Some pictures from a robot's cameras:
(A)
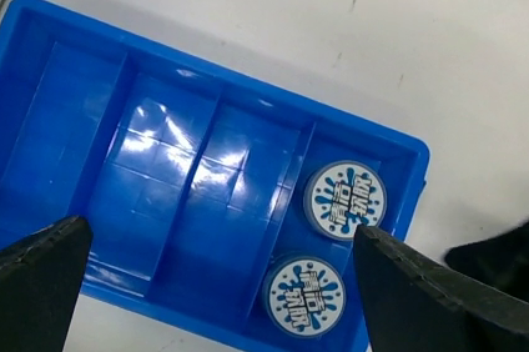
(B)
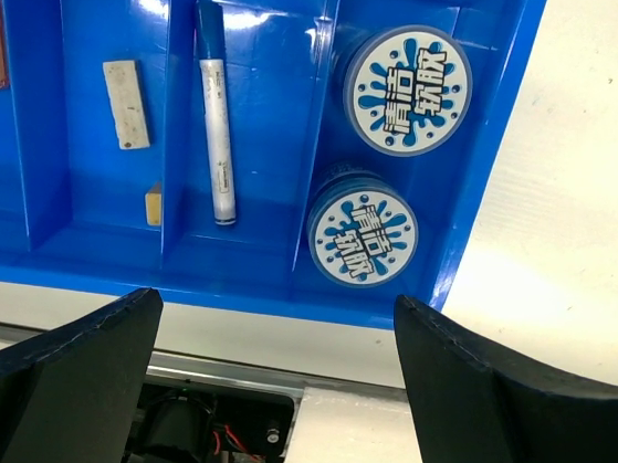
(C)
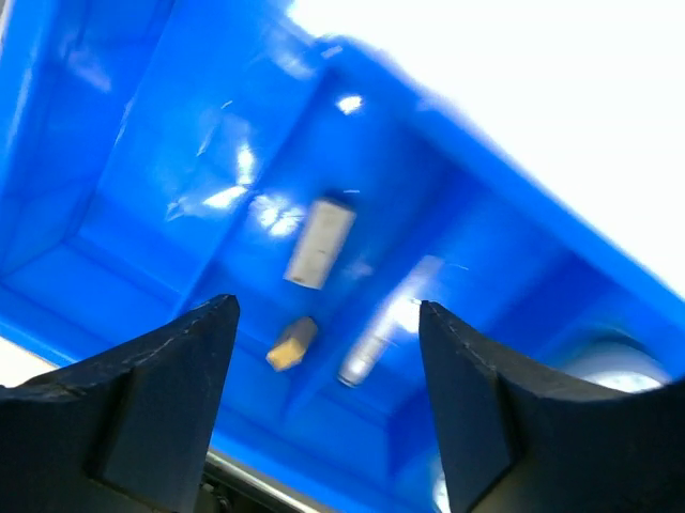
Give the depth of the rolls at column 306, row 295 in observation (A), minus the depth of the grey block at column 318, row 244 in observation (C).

146 millimetres.

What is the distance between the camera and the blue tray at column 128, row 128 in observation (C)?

Around 228 millimetres.

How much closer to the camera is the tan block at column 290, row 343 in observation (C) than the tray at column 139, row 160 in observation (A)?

197 millimetres.

